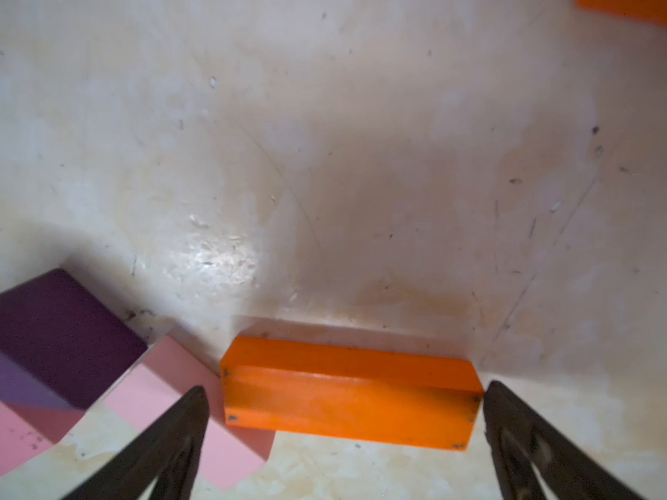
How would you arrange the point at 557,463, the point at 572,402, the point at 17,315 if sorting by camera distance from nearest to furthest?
1. the point at 557,463
2. the point at 17,315
3. the point at 572,402

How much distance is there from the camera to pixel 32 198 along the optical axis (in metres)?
0.096

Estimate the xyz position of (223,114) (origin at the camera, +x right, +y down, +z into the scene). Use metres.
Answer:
(-0.033, -0.037, 0.083)

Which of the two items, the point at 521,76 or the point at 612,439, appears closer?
the point at 521,76

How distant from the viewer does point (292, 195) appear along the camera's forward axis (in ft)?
0.295

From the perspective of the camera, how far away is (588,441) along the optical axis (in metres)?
0.115

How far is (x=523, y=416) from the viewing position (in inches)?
3.16

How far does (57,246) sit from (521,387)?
0.588ft

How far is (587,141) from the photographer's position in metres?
0.078

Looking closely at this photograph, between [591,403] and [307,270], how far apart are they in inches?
4.77

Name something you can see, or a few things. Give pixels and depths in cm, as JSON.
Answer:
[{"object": "loose orange block", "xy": [349, 398], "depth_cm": 9.7}, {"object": "pink block", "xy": [224, 454], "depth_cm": 11.2}, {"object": "purple triangle", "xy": [37, 338], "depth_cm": 8.9}]

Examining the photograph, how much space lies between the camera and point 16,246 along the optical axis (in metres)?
0.103

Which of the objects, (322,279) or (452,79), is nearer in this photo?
(452,79)

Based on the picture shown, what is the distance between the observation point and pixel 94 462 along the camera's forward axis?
14.0 centimetres

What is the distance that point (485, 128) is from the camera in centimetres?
7.9

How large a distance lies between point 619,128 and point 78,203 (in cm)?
16.7

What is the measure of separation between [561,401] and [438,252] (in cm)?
7.9

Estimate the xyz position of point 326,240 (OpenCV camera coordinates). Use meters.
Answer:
(-0.002, -0.003, 0.094)
